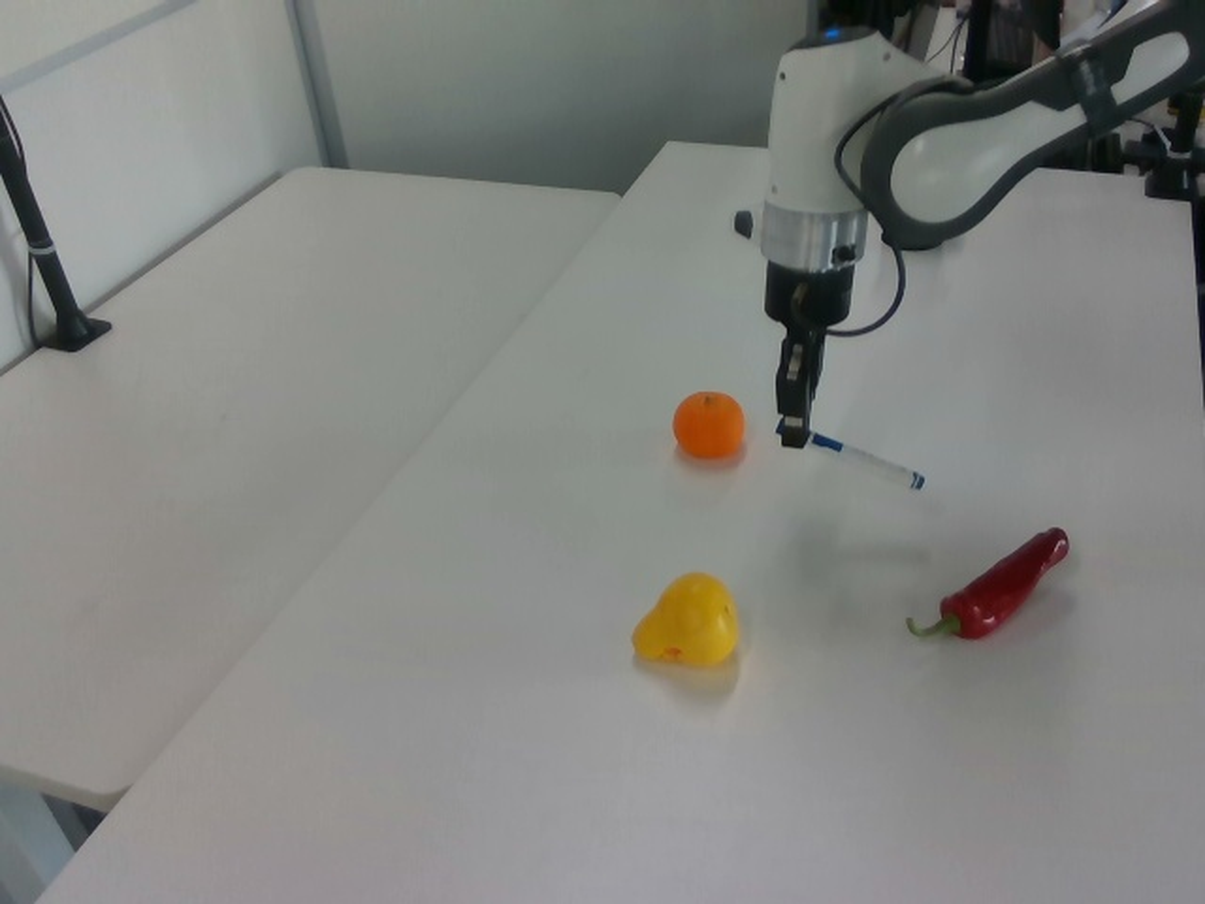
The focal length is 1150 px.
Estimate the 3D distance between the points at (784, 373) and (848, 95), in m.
0.231
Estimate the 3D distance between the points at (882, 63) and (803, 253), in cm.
15.7
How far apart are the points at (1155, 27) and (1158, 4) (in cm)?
1.7
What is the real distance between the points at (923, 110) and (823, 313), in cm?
20.9
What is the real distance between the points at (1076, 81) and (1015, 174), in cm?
7.0
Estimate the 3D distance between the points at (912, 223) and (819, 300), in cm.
14.4
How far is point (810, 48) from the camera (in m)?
0.880
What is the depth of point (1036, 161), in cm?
80.3
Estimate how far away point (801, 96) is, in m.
0.889
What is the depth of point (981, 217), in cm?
82.9
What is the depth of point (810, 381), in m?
1.017
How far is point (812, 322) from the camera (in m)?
0.975
